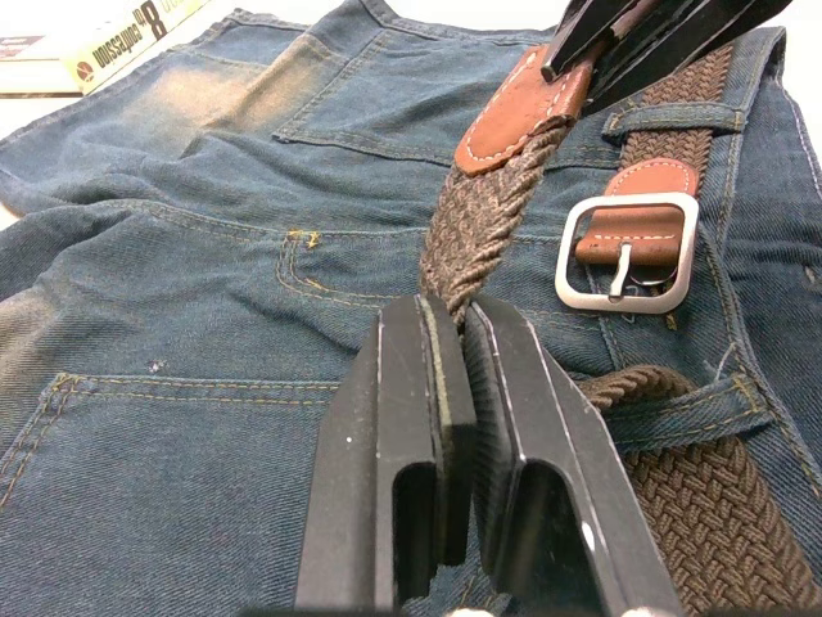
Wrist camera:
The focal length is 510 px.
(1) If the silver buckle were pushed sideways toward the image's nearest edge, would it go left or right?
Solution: Right.
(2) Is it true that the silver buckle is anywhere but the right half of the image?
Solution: No.
